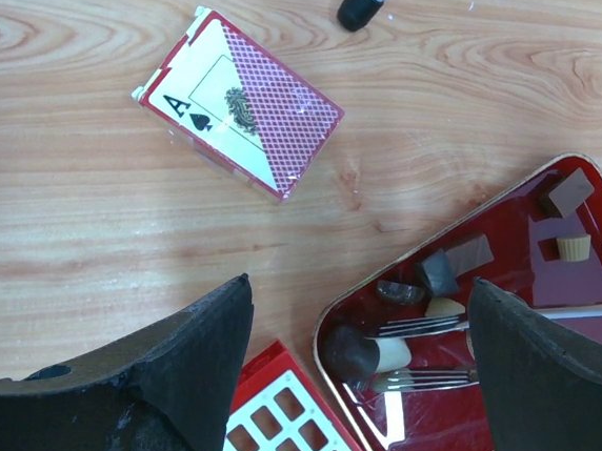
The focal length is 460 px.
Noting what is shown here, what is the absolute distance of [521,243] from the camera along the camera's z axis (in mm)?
299

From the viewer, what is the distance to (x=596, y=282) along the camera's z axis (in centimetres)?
30.9

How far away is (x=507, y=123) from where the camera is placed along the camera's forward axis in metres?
0.307

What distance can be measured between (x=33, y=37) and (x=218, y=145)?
110 millimetres

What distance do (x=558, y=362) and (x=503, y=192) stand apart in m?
0.224

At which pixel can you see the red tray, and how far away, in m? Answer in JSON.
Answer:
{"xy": [542, 293], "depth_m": 0.300}

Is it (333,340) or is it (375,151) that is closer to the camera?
(333,340)

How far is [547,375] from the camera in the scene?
81 millimetres

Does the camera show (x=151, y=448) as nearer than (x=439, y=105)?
Yes

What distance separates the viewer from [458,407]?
28.2cm

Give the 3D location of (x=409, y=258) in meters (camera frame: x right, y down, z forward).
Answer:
(0.068, 0.020, 0.278)

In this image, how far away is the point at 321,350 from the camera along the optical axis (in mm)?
259

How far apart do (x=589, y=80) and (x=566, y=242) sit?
0.135m

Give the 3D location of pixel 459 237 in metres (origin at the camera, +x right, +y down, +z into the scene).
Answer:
(0.104, 0.008, 0.287)

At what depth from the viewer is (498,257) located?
11.58 inches

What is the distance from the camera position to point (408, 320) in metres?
0.273

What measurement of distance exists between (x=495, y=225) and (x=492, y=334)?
198mm
